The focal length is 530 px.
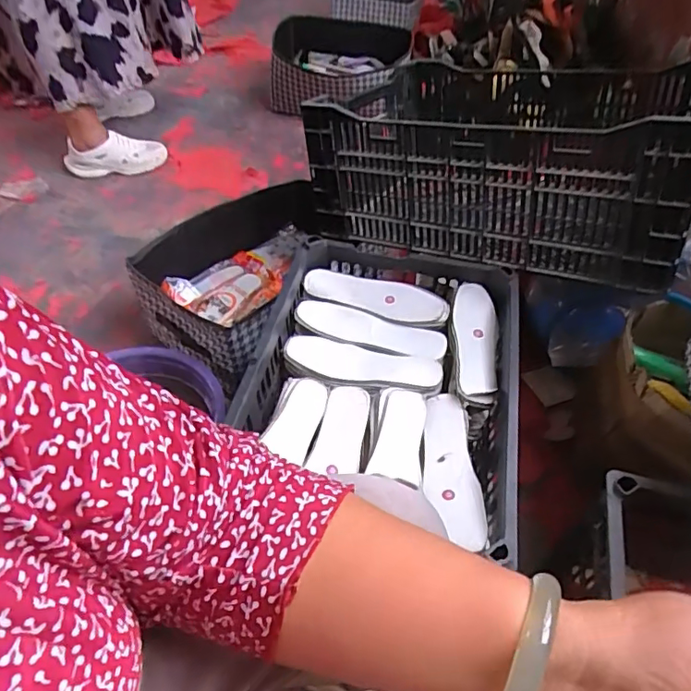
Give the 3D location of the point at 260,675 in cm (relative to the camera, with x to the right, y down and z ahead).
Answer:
(-5.6, 22.1, 35.0)

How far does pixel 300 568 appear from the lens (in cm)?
26.4

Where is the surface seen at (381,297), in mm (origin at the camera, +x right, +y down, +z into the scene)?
(59, -75, 848)

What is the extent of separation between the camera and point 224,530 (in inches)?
10.96

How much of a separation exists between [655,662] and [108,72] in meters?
1.67

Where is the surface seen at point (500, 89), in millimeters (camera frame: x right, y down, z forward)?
(333, -548, 1146)

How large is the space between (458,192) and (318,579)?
0.71m

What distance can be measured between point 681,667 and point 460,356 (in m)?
0.57

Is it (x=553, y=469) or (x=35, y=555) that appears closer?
(x=35, y=555)

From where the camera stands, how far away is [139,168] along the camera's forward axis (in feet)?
5.28

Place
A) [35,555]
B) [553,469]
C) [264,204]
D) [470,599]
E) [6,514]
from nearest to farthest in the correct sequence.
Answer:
[6,514]
[35,555]
[470,599]
[553,469]
[264,204]

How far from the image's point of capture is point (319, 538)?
0.28m

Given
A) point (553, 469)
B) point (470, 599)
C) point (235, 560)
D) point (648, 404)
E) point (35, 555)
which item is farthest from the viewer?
point (553, 469)

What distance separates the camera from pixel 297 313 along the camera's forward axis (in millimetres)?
824

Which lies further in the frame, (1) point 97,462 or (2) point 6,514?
(1) point 97,462

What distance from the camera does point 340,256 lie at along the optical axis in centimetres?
88.7

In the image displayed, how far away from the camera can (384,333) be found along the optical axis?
0.81 m

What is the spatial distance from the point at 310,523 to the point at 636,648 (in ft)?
0.53

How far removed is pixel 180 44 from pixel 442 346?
141.1cm

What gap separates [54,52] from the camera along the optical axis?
1.43 m

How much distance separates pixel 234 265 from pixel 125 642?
3.210 ft

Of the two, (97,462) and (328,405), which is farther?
(328,405)

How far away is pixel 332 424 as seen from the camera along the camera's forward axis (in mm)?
733
